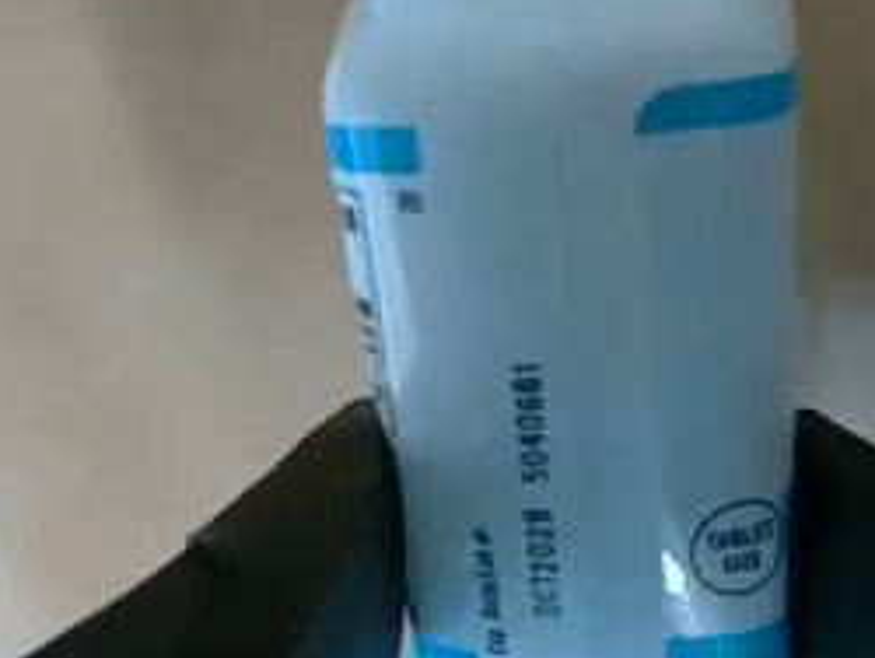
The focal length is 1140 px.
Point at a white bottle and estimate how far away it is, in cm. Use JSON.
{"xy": [568, 222], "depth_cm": 8.2}
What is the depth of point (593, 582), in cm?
9.1
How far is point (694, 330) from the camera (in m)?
0.084
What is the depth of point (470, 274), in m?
0.084
